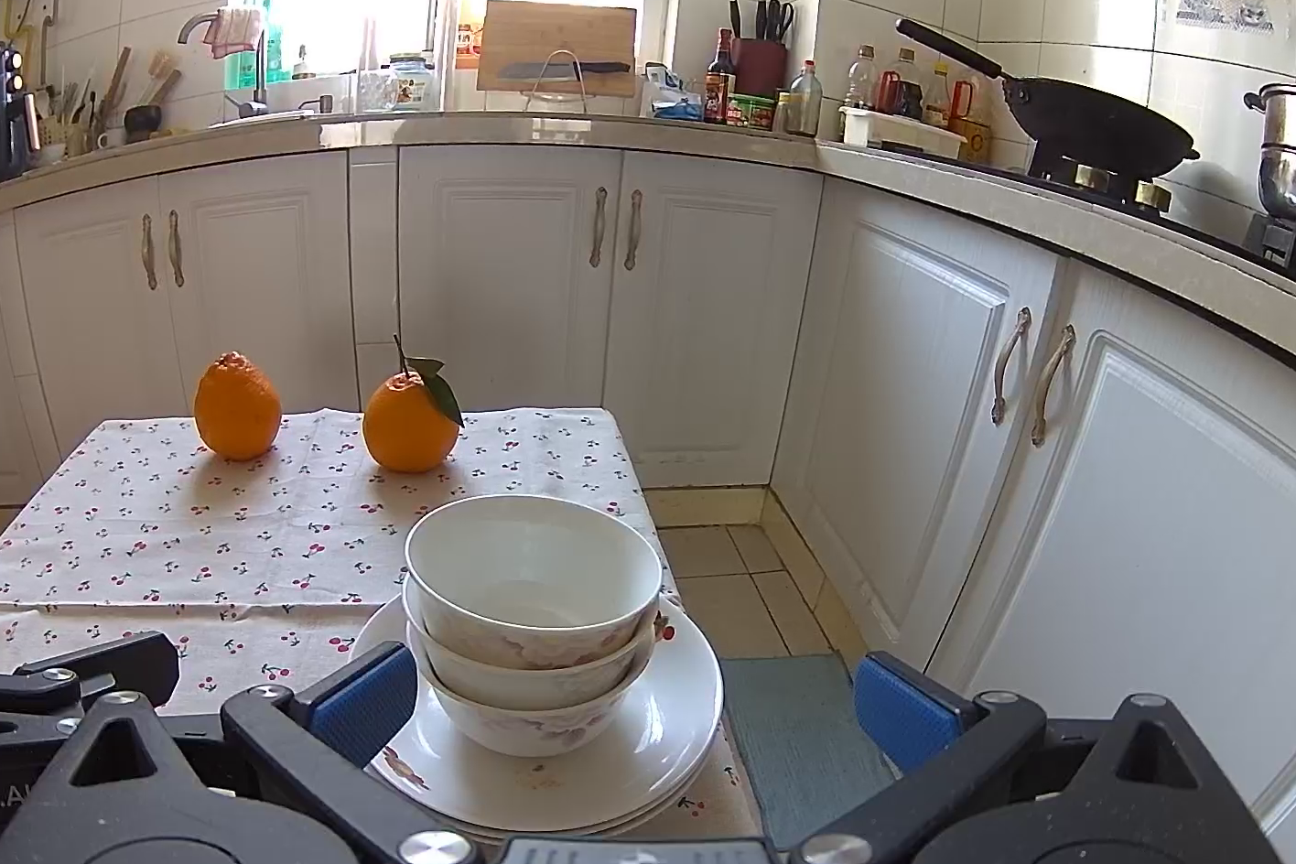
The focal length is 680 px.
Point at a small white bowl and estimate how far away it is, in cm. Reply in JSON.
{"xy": [521, 579], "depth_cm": 31.3}
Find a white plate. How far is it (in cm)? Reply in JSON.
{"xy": [602, 786], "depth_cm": 28.4}
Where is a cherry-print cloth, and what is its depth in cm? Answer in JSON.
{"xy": [261, 563], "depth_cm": 42.4}
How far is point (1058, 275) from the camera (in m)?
0.605
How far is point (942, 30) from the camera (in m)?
1.193
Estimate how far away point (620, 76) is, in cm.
132.3
